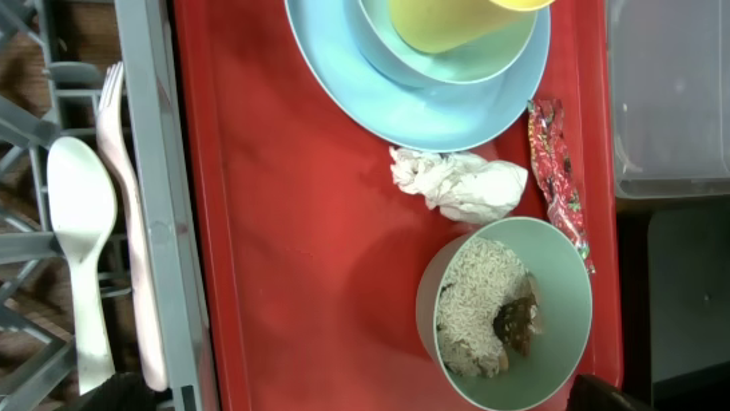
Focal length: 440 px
Which side of the white plastic fork located at <108, 118> is the inner side, facing the yellow cup located at <437, 24>, in the image, left or right? Format: JSON
=> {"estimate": "right"}
If someone who confuses left with right were asked to point at the object on the left here, which would they point at, the yellow cup located at <437, 24> or the white plastic fork located at <108, 118>? Format: JSON
=> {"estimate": "the yellow cup"}
A graduated filter darkens the photo progressively toward its bottom edge. Which of the white plastic fork located at <108, 118> or the white plastic spoon located at <82, 196> gets darkened more? Format: JSON
=> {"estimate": "the white plastic spoon"}
Would shifting the gripper to the right, as the camera sees it, shrink its sideways misalignment with the white plastic spoon located at <82, 196>? Format: JSON
=> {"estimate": "no"}
Does the white plastic spoon located at <82, 196> fall inside the left half of the frame? Format: JSON
=> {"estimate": "yes"}
